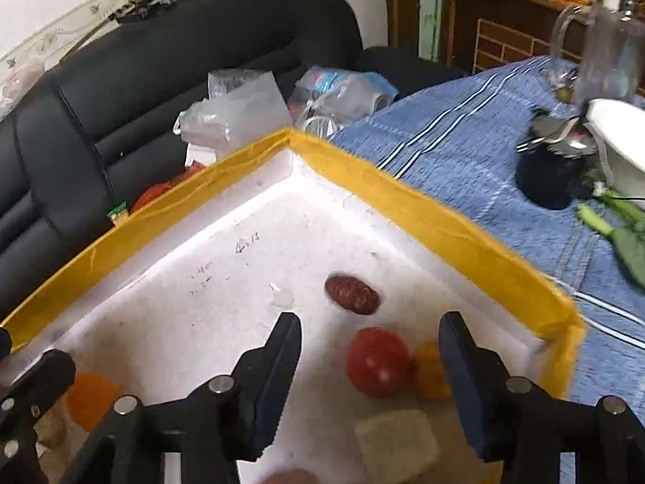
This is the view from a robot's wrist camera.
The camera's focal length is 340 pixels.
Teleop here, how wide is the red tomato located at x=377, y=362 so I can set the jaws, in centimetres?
2.7
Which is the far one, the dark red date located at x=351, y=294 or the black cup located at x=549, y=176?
black cup
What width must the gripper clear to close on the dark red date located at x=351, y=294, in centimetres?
1.7
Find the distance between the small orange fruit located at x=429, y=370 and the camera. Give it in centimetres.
12.8
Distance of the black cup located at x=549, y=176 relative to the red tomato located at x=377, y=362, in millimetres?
165
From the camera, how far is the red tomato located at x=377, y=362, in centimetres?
12.7
